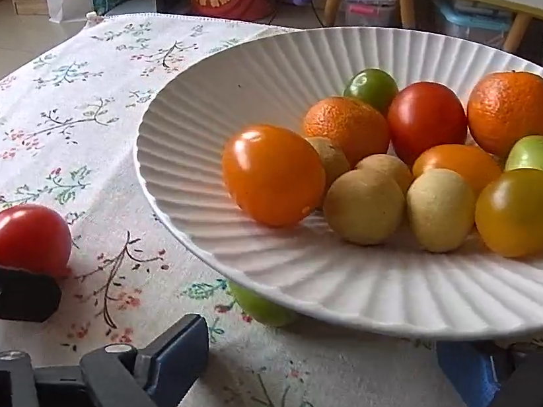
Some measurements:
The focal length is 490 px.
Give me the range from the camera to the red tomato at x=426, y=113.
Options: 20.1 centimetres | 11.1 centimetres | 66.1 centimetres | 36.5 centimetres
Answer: 20.1 centimetres
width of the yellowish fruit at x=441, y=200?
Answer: 2.2 centimetres
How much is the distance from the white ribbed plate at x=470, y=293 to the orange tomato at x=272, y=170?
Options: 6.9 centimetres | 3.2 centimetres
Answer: 6.9 centimetres
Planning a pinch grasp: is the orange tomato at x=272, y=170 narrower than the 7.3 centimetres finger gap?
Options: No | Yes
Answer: Yes
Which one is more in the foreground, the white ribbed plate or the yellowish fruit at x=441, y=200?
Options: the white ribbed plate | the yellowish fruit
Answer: the white ribbed plate
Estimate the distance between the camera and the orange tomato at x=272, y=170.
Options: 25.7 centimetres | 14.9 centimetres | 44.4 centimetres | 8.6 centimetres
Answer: 14.9 centimetres
